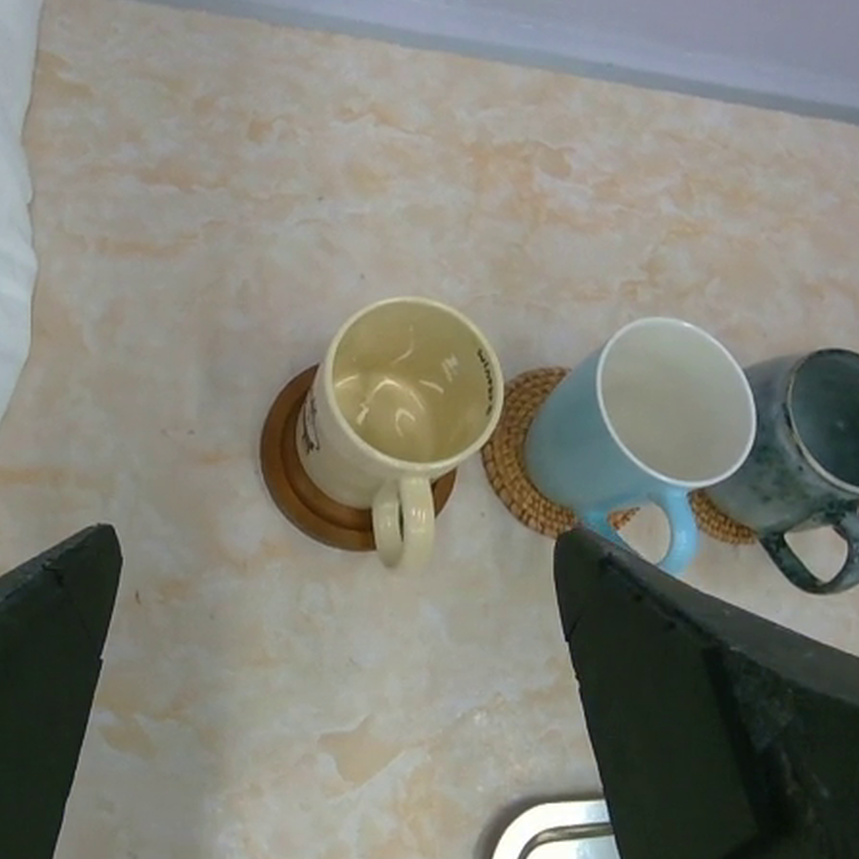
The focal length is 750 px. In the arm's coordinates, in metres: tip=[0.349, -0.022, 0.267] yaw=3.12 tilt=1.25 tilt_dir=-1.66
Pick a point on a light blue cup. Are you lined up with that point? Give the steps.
Light blue cup: at (650, 421)
Going straight down, the gripper lands at: (252, 663)
Error right in the picture ≈ 0.204 m
Error up in the picture ≈ 0.123 m
Picture right, in the arm's axes = (cos(yaw), sin(yaw)) = (cos(3.12), sin(3.12)) = (-1.000, 0.022)
Picture up, in the arm's axes = (-sin(yaw), cos(yaw)) = (-0.022, -1.000)
Move = error right × picture right + error up × picture up = 0.204 × (-1.000, 0.022) + 0.123 × (-0.022, -1.000) = (-0.207, -0.119) m
New position = tip + move = (0.349, -0.022) + (-0.207, -0.119) = (0.142, -0.141) m
Distance to move = √((-0.207)² + (-0.119)²) = 0.239 m
Lined up (within 0.02 m)? 0.239 ≥ 0.02, so no
